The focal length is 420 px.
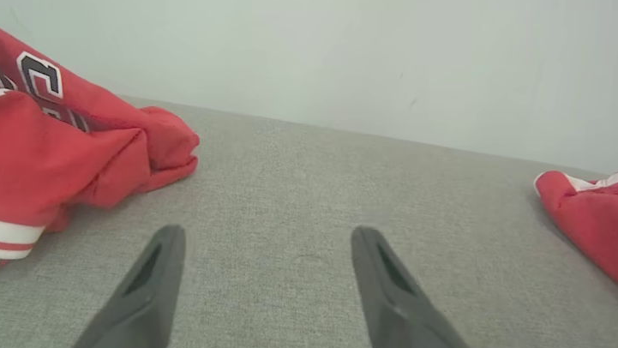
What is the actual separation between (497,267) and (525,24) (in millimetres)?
477

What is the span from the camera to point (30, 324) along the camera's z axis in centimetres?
17.8

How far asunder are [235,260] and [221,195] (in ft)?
0.216

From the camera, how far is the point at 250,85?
0.634 metres

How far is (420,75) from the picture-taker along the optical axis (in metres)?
0.662

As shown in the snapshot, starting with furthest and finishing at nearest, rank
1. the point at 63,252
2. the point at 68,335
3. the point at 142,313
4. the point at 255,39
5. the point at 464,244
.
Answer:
the point at 255,39
the point at 464,244
the point at 63,252
the point at 68,335
the point at 142,313

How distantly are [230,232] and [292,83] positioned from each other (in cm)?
41.8

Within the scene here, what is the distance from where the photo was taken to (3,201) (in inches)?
7.06

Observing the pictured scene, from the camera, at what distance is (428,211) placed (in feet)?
1.121

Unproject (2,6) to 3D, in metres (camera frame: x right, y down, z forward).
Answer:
(-0.423, -0.235, 0.543)

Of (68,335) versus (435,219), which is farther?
(435,219)

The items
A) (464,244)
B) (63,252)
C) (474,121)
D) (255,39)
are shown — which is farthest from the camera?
(474,121)

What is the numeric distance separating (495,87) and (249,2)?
0.388 metres

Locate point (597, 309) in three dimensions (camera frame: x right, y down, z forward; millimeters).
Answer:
(189, 89, 284)

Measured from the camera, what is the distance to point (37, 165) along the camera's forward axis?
7.49 inches

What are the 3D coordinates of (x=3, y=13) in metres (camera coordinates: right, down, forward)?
(-0.423, -0.228, 0.546)

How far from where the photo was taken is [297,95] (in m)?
0.651

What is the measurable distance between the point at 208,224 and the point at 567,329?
231mm

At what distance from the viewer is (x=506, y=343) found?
0.239m

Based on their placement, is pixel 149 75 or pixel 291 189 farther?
pixel 149 75

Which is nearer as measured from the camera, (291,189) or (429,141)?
(291,189)

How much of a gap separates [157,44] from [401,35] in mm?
346

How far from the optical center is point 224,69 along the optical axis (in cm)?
61.9
